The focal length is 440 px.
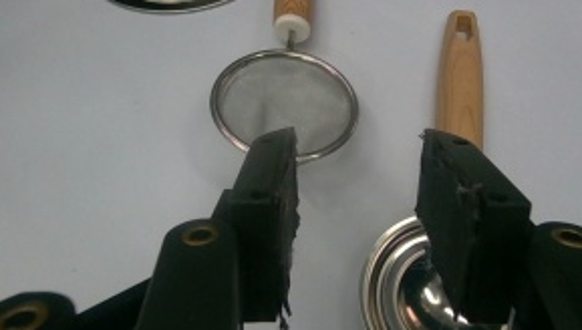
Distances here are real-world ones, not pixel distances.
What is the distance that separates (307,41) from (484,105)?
0.355 feet

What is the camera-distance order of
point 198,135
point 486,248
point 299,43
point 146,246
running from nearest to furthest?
point 486,248
point 146,246
point 198,135
point 299,43

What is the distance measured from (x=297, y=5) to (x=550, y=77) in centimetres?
14.8

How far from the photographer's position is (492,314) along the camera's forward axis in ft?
0.254

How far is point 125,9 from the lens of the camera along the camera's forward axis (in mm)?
283

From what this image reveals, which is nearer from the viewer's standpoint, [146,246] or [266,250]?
[266,250]

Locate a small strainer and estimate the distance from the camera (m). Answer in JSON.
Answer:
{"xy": [284, 103], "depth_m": 0.237}

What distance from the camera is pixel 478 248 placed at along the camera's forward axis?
7.4 cm

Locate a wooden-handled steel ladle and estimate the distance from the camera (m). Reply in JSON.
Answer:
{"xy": [460, 77], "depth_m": 0.219}

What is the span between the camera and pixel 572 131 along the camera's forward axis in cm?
21.9

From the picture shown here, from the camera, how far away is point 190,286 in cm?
6.2

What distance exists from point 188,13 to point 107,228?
143 mm

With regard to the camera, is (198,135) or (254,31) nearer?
(198,135)

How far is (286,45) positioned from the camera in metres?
0.238

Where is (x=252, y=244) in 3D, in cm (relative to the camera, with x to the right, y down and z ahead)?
(-0.7, 1.4, 7.7)

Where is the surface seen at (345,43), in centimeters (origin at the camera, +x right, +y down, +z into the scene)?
(3.3, -7.3, 25.7)

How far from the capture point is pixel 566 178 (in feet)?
0.681

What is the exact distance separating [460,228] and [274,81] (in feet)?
0.586

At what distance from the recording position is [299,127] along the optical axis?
230mm
